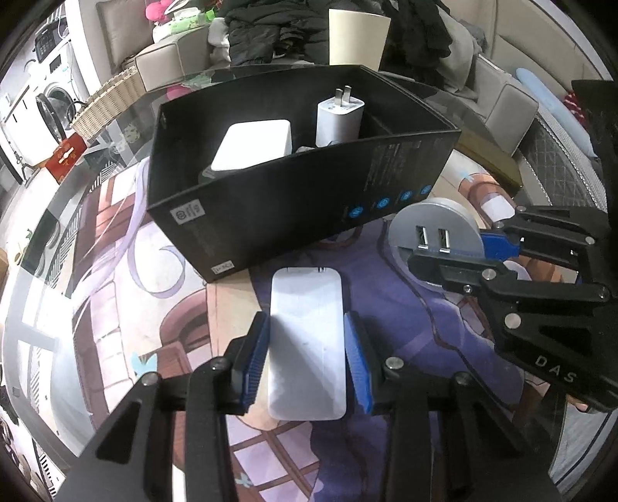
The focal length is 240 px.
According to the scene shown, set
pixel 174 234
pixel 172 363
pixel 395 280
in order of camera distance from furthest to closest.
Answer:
pixel 395 280, pixel 172 363, pixel 174 234

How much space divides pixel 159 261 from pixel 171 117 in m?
0.106

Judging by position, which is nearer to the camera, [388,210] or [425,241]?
[425,241]

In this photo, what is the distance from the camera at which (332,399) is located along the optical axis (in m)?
0.104

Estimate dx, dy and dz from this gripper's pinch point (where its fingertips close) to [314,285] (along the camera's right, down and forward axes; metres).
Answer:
(0.005, -0.019, 0.001)

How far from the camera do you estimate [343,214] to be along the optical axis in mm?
137

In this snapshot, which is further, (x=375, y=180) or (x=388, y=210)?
(x=388, y=210)

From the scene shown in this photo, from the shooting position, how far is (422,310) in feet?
0.433

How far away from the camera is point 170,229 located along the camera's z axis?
0.284ft

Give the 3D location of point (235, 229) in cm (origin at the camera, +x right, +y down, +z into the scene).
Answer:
(-3.4, -1.3, 10.7)

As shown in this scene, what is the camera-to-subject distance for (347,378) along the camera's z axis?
0.114 meters

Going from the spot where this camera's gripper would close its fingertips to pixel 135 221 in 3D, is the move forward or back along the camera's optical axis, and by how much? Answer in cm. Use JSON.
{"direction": "forward", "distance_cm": 3.0}

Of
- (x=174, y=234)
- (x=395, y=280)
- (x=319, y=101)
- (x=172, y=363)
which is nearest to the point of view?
(x=174, y=234)

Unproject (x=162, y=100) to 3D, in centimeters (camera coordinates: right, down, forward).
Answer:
(-28.0, -30.3, 31.9)

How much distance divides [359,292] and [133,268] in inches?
6.28

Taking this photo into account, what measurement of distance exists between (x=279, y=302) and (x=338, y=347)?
0.039 meters

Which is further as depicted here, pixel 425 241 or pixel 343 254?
pixel 343 254

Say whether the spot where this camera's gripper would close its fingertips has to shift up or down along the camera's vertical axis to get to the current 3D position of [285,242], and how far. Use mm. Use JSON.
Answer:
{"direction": "up", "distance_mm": 43}

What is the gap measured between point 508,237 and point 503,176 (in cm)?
18.2

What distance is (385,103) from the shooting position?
0.511 feet

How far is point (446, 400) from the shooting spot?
61 mm

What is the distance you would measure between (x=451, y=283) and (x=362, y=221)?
0.077 metres

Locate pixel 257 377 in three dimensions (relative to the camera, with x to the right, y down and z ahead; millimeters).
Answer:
(-20, 50, 88)

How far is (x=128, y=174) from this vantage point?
19.1cm

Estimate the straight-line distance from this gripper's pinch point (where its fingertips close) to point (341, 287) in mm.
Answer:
28

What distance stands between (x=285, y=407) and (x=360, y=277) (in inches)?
3.41

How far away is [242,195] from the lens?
9.1cm
